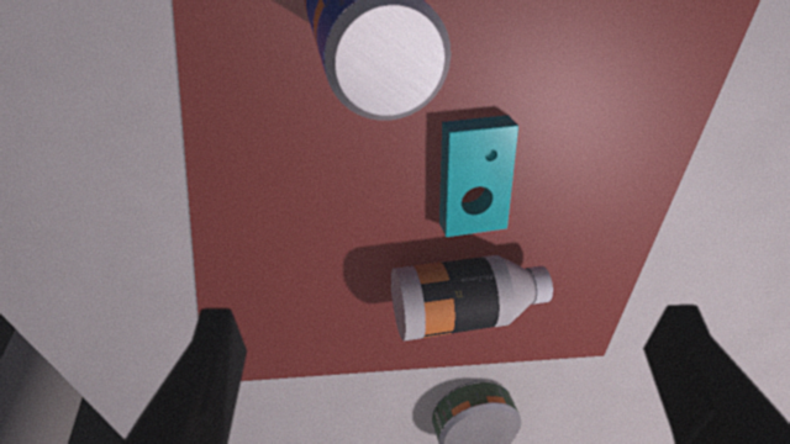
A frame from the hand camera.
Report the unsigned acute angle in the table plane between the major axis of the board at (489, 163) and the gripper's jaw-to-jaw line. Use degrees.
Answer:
90
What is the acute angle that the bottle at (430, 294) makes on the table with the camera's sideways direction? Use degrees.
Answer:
0
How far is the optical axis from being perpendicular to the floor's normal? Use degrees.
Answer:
55
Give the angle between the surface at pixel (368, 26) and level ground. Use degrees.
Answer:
0
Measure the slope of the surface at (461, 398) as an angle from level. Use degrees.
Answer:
90
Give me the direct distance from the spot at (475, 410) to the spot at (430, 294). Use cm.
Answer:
17.4
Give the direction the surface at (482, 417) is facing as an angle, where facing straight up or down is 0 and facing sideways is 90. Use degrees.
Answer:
1
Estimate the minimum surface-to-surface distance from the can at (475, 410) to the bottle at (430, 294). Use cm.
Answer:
11.1
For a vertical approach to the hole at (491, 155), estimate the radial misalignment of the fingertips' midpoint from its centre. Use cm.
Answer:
13.6
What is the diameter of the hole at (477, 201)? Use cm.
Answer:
2.5
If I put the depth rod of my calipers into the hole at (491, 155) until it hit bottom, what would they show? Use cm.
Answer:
0.5
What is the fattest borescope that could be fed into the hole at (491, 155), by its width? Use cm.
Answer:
0.9
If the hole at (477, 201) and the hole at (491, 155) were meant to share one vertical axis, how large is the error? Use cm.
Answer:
3.7
